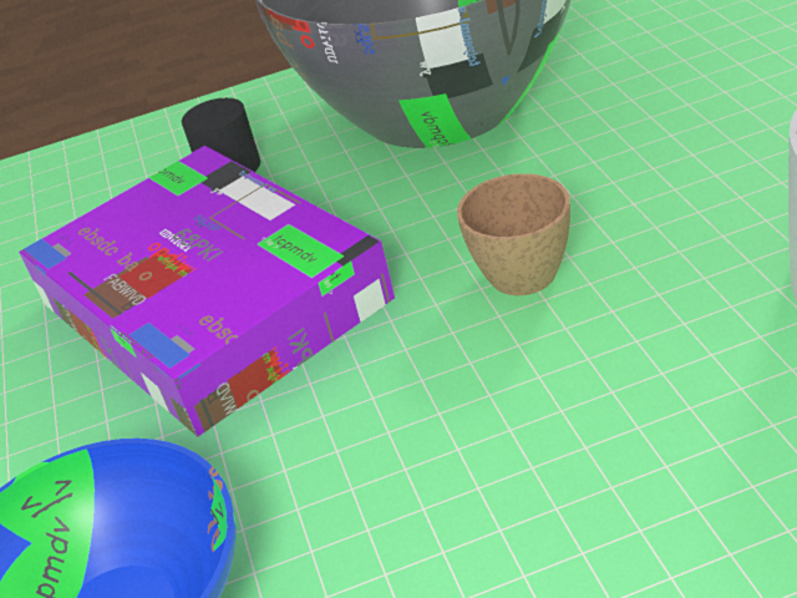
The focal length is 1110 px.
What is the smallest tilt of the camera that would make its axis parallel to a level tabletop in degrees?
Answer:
38
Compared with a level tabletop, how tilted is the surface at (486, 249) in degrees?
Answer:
84
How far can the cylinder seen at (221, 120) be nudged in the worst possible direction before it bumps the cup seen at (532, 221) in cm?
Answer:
17.1
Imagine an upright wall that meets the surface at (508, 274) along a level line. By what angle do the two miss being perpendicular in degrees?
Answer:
74
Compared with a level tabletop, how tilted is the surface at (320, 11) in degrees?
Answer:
67
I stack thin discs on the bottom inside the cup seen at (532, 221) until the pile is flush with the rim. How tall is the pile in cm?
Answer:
3.8
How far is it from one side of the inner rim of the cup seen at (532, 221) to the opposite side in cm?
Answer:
4.8
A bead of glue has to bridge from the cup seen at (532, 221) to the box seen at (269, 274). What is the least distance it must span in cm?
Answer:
3.7
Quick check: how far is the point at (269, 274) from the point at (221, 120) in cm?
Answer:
15.8
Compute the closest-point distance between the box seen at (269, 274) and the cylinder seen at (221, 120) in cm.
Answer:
1.4
